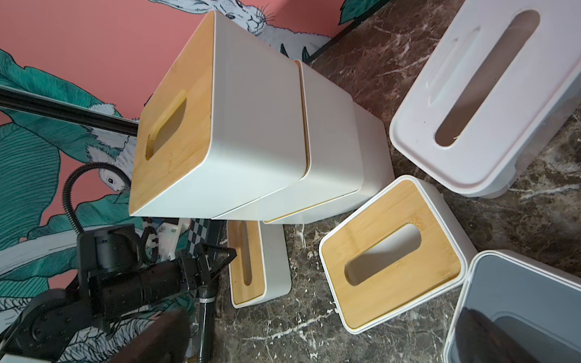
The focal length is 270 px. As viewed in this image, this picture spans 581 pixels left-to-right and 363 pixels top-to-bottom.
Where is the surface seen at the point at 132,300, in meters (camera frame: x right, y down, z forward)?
(-0.223, 0.157, 0.420)

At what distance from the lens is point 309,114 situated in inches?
10.51

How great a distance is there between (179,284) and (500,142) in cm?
47.4

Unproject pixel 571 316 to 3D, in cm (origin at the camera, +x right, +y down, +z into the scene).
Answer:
(22.1, 9.9, 19.3)

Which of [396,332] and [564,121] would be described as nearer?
[564,121]

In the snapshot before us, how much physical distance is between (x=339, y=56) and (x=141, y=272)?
1.567ft

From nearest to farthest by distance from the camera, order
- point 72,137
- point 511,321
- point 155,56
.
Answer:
point 511,321
point 155,56
point 72,137

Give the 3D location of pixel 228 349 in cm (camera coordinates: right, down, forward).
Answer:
(-13.9, 36.0, 66.0)

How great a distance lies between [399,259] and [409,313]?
0.09 m

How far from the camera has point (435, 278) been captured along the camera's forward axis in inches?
10.80

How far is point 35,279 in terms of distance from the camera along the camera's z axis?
0.68 metres

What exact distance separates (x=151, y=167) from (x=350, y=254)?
25.3cm

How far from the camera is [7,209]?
0.68m

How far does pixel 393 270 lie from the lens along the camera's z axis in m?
0.31

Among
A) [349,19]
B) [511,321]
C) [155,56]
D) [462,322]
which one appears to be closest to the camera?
[462,322]

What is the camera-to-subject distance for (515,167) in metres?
0.23

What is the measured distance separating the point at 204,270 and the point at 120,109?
56.6 centimetres

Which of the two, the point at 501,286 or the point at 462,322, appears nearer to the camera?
the point at 462,322

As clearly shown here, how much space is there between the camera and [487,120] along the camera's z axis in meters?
0.23

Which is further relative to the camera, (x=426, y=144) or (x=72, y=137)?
(x=72, y=137)

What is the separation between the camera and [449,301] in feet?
1.02

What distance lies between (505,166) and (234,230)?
497 mm

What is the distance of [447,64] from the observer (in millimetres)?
263
